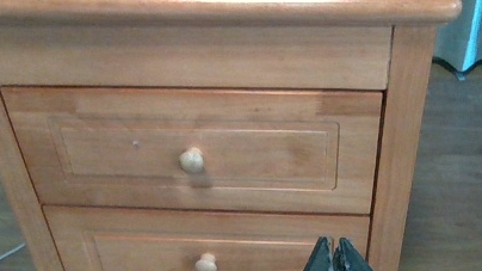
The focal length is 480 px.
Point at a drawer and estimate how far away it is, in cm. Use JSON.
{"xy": [99, 147], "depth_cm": 48.9}
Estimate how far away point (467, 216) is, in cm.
89.2
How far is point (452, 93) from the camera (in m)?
1.323
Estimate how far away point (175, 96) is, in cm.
45.3
